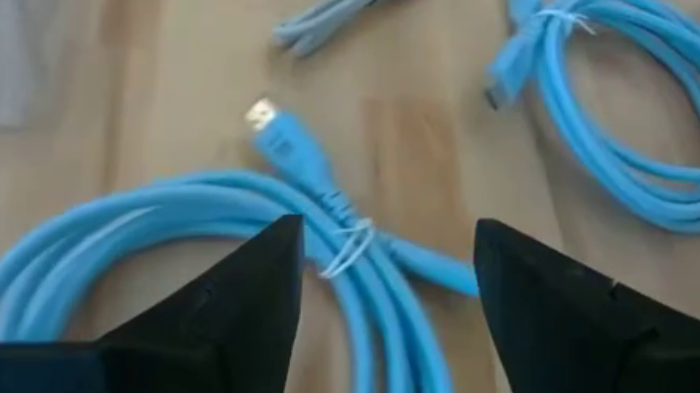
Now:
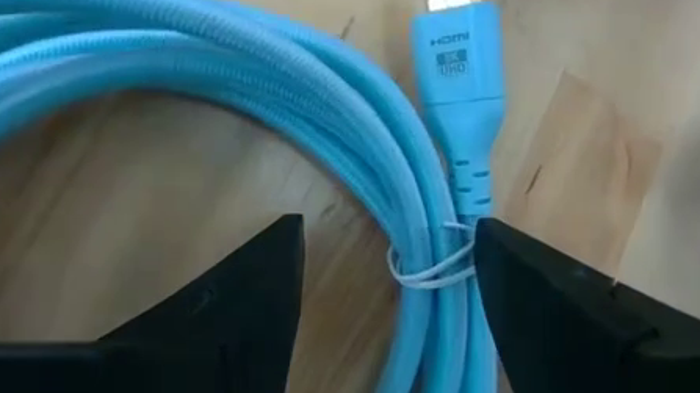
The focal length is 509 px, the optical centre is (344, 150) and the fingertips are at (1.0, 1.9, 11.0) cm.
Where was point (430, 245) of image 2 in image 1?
[329, 247]
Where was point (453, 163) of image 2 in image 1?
[318, 198]
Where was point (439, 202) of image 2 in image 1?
[324, 222]
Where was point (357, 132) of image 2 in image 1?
[261, 211]
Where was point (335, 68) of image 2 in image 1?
[231, 184]
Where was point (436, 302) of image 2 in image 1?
[354, 277]
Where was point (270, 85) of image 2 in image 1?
[200, 213]
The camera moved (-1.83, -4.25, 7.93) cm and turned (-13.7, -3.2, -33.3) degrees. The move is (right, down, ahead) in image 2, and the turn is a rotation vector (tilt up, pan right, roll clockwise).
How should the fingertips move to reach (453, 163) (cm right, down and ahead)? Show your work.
In image 1: (318, 198)
Lens distortion: small
With the camera's turn undone = (318, 198) rotated by (13.7, 3.2, 33.3) degrees = (357, 68)
Parallax in x = 357 − 453 = -96 px
Pixels from centre = 357 − 344 = 13 px
Depth = (focal length × move right − pixels from centre × move ahead) ÷ parallax = (509 × (-1.83) − 13 × 7.93) ÷ (-96) = (-931.47 − 103.09) ÷ (-96) = -1034.56 ÷ (-96) = 10.8 cm
Right of the camera = (x − centre x) × depth ÷ focal length = (453 − 344) × 10.8 ÷ 509 = 2.3 cm
Down from the camera = (y − centre y) × depth ÷ focal length = (163 − 150) × 10.8 ÷ 509 = 0.3 cm
Offset = (right, down, depth) − fingertips = (2.3, 0.3, 10.8) − (1.0, 1.9, 11.0) = (1.3, -1.6, -0.2) cm
Is that point where the fingertips would close? maybe
